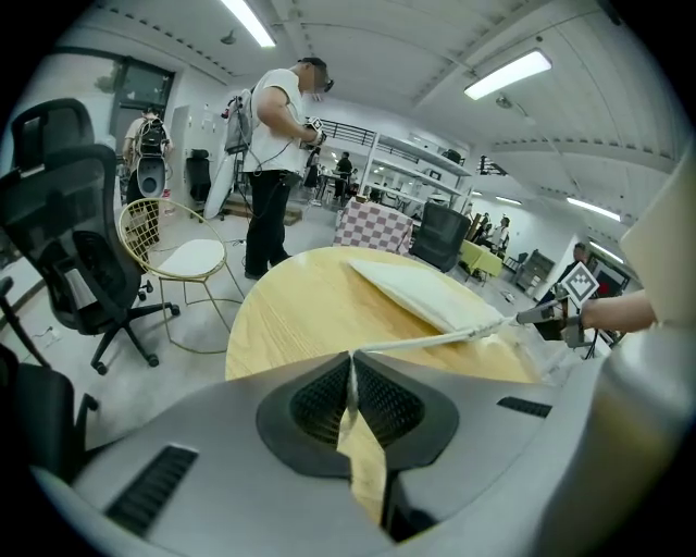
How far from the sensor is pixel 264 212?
1083 millimetres

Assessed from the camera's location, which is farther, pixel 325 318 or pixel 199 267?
pixel 199 267

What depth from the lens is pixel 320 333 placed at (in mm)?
193

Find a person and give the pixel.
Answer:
(277,163)

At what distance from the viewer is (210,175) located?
2.142 m

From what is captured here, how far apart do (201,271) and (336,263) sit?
630mm

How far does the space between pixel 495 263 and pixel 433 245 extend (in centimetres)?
216.2

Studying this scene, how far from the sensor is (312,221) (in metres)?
3.394

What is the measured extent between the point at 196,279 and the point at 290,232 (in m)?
2.217

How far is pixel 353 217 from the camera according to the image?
1.452 meters

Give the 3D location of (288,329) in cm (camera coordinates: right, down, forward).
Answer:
(-7.2, 6.6, 18.5)

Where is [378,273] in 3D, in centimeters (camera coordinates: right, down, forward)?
(6.4, -0.1, 34.3)

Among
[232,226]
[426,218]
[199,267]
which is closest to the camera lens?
[199,267]

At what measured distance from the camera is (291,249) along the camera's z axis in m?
2.067

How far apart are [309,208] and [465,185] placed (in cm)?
337.3

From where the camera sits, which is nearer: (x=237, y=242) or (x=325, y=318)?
(x=325, y=318)

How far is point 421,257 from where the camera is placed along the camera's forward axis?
69.35 inches

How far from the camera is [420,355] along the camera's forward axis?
0.665 ft
